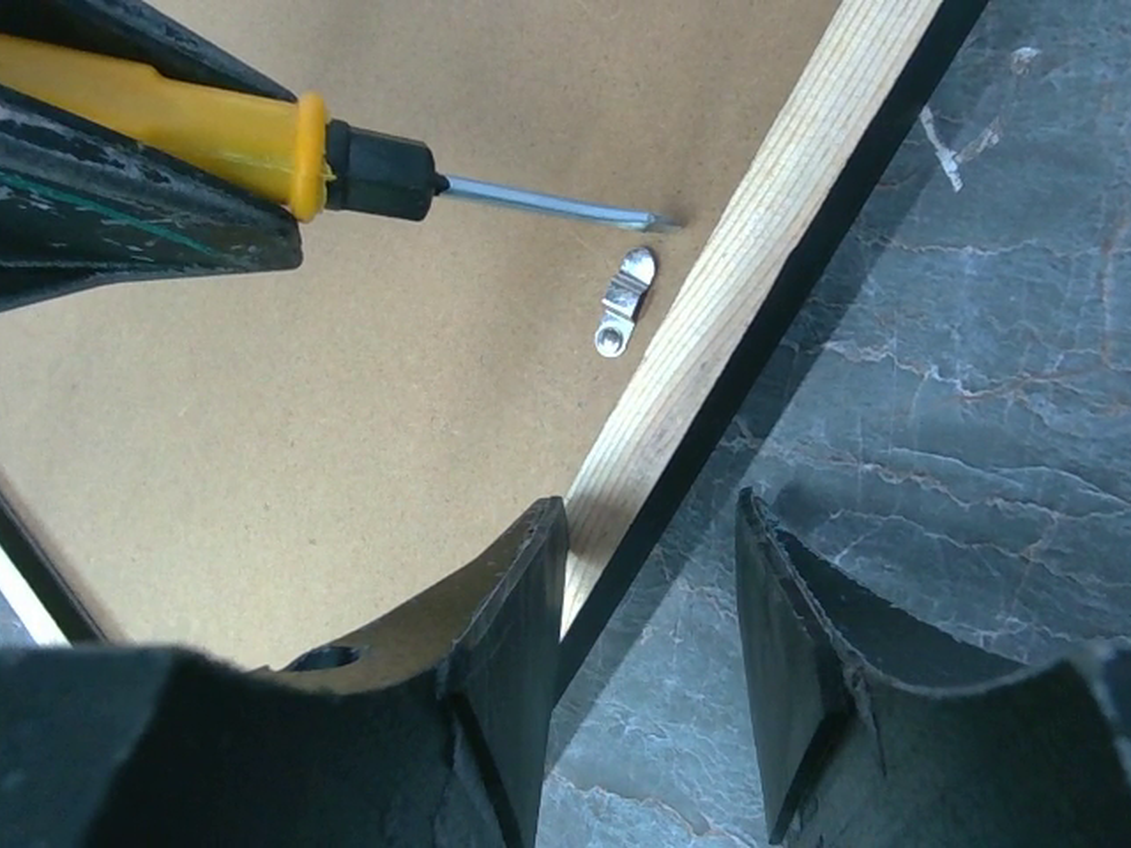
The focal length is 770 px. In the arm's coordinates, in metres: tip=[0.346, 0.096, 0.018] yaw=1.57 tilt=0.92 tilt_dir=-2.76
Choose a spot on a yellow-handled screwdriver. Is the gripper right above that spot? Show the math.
Yellow-handled screwdriver: at (306, 159)
Spot straight below the gripper: (650, 512)
Gap right in the picture ≈ -0.028 m
Gap up in the picture ≈ 0.057 m
Picture right, in the arm's axes = (cos(yaw), sin(yaw)) = (cos(1.57), sin(1.57)) = (0.001, 1.000)
Picture up, in the arm's axes = (-sin(yaw), cos(yaw)) = (-1.000, 0.001)
Move = gap right * picture right + gap up * picture up = -0.028 * (0.001, 1.000) + 0.057 * (-1.000, 0.001) = (-0.057, -0.028) m
Goal = tip + move = (0.346, 0.096) + (-0.057, -0.028) = (0.289, 0.068) m
Distance to move = sqrt((-0.057)^2 + (-0.028)^2) = 0.064 m
Lined up (within 0.02 m)? 0.064 >= 0.02, so no
